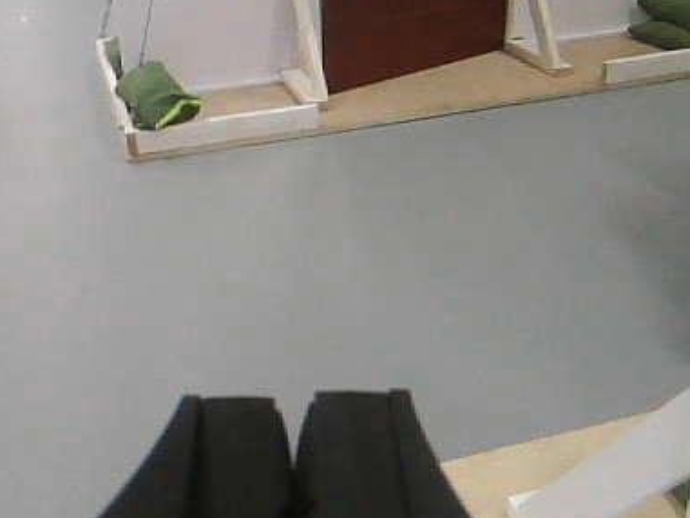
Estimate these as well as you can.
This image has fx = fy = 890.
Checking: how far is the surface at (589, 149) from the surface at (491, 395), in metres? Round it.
1.22 metres
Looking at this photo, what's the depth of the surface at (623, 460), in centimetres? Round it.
108 centimetres
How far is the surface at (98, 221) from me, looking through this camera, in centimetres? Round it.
232 centimetres
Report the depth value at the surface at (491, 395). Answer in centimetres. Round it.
169 centimetres
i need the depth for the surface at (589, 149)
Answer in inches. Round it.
105 inches
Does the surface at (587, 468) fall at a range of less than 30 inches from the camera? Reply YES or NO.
NO
